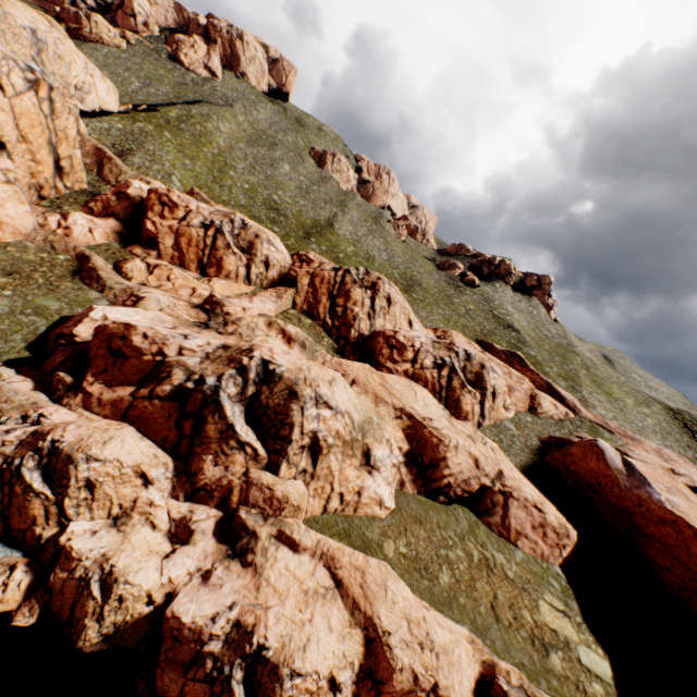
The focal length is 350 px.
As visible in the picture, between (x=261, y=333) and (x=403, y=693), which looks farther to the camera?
(x=261, y=333)

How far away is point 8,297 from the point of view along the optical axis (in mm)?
25219

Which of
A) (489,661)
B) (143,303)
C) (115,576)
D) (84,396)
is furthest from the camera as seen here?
(143,303)

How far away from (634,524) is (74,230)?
57931mm

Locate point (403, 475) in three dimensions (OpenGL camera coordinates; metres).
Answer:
(4.03, -9.31, -25.56)

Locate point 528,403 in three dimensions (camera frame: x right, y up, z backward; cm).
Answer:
(2368, -722, -4578)

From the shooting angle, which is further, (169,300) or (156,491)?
(169,300)

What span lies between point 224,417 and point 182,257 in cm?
2721

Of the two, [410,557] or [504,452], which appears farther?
[504,452]

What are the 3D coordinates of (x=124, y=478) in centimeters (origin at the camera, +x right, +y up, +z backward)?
(-1049, -610, -1633)

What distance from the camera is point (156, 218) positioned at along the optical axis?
38.8m

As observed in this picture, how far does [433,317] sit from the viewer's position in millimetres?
58281

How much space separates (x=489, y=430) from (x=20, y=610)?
37.2 metres

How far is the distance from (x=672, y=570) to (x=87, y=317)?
4667 cm

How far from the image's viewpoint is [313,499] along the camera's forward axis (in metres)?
20.8

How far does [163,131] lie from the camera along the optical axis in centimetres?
5906

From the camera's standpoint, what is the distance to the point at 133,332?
20594mm

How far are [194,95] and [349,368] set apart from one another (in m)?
82.4

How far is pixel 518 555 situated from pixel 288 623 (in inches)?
739

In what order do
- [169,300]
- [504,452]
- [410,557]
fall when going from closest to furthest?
1. [410,557]
2. [169,300]
3. [504,452]

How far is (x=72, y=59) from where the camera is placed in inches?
1863

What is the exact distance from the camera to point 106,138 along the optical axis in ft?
166

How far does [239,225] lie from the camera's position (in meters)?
42.0
